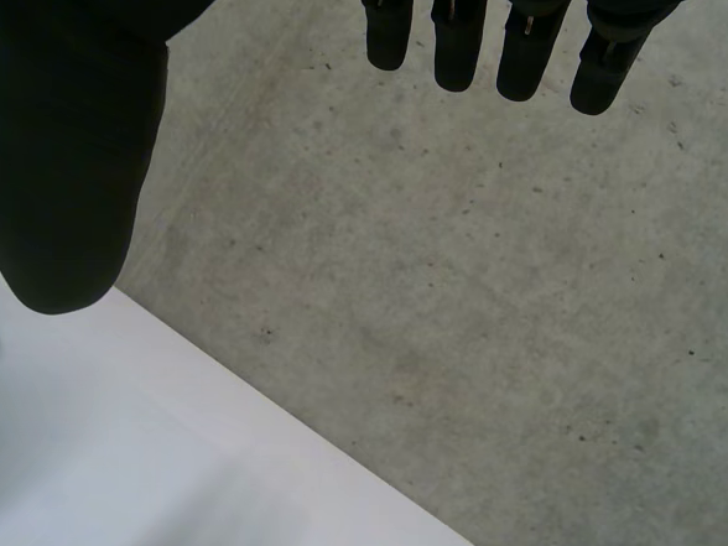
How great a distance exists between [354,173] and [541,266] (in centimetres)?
27.7

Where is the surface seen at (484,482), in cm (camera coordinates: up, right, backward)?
(-28.8, 16.6, -67.3)

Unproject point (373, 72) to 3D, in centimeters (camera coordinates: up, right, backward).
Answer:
(26.6, 1.2, -64.1)

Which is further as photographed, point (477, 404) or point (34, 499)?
point (477, 404)

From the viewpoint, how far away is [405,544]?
0.572m

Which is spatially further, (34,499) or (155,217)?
(155,217)

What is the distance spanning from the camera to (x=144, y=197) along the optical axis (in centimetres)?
68.8

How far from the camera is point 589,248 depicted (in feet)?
2.075

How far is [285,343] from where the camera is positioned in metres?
0.685

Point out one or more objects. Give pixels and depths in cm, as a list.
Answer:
- wall (468,281): 65.2 cm
- table (160,478): 42.4 cm

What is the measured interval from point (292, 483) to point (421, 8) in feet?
1.989

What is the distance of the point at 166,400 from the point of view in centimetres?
53.2

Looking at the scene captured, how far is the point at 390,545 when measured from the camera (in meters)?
0.553

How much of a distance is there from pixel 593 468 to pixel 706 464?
0.143 m

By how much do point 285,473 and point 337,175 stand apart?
377mm

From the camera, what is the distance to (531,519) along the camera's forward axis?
67.1cm

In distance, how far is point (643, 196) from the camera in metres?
0.620
